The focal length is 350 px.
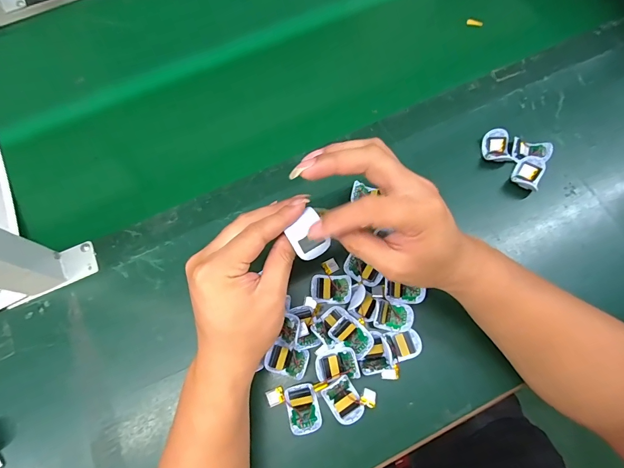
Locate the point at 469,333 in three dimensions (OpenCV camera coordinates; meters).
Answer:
(0.163, 0.104, 0.364)

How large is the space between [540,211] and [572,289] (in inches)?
3.65

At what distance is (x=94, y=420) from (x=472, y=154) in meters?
0.509

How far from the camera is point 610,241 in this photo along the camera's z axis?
0.401 meters

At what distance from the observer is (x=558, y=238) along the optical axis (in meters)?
0.400

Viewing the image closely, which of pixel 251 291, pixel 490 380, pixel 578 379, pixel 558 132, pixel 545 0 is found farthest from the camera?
pixel 545 0

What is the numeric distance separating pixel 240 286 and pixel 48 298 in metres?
0.264

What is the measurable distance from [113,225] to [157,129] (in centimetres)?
19.0

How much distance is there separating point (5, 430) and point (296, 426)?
28.6cm

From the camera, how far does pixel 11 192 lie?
1.407ft

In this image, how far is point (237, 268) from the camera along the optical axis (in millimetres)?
247

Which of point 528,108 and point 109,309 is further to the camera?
point 528,108

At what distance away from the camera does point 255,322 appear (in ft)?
0.824

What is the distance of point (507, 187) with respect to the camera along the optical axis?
1.391ft

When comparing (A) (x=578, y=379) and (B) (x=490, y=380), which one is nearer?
(A) (x=578, y=379)

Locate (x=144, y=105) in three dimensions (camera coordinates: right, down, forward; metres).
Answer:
(-0.290, -0.222, 0.598)

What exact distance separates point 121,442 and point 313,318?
0.710 feet

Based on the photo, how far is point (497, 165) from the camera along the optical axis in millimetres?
429

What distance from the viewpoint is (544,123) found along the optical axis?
446 millimetres

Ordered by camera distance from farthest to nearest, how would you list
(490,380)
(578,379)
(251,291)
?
(490,380), (578,379), (251,291)

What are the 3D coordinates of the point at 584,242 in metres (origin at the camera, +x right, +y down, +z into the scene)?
(0.309, 0.010, 0.400)

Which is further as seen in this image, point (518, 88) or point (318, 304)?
point (518, 88)

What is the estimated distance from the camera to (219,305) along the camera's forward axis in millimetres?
244
